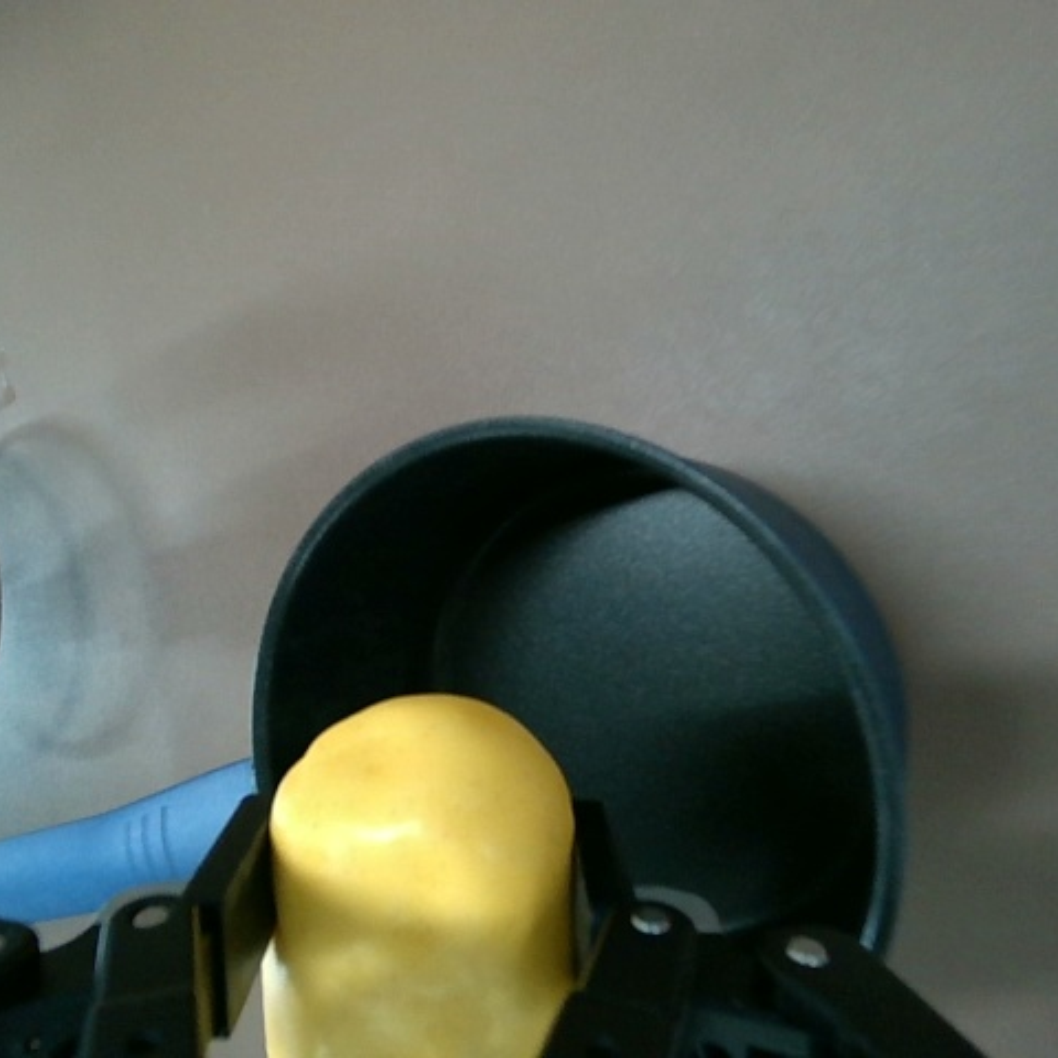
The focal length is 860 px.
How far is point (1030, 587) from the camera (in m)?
0.221
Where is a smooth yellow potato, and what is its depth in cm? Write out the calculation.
Position in the image: (424, 814)
Edge pixels: (274, 876), (569, 876)
Apparent size = 569 - 274 = 295 px
Actual size ≈ 4.7 cm
Depth = focal length · actual size / apparent size = 860 · 4.7 / 295 = 13.7 cm
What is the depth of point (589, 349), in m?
0.285
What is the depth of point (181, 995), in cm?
9.5
